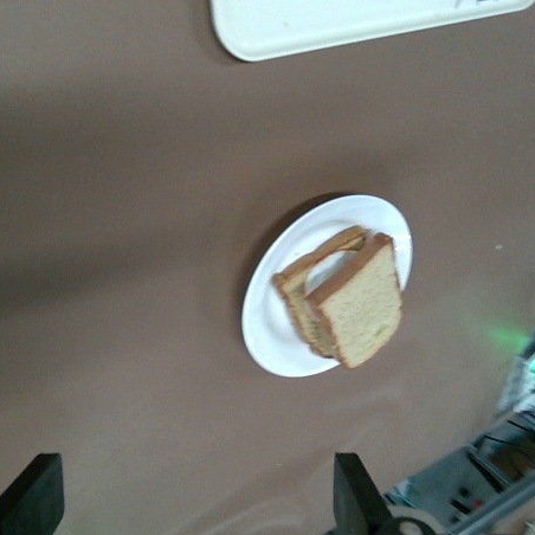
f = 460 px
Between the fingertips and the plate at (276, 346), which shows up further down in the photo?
The fingertips
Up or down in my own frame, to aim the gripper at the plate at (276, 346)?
Down
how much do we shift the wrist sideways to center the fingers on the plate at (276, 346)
Right: 64 millimetres
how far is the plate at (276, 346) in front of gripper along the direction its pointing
357 millimetres
